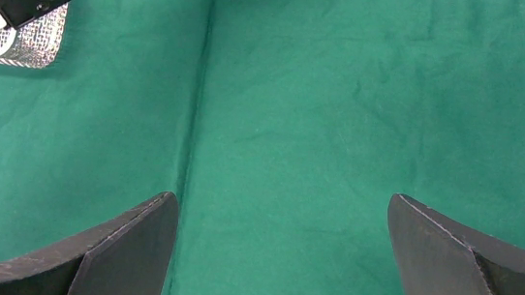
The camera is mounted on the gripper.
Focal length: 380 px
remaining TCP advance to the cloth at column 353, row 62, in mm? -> approximately 208 mm
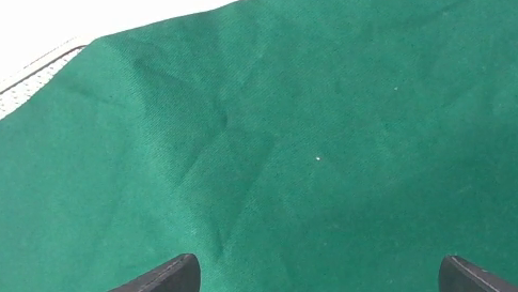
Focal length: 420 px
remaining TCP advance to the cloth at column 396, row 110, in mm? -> approximately 127 mm
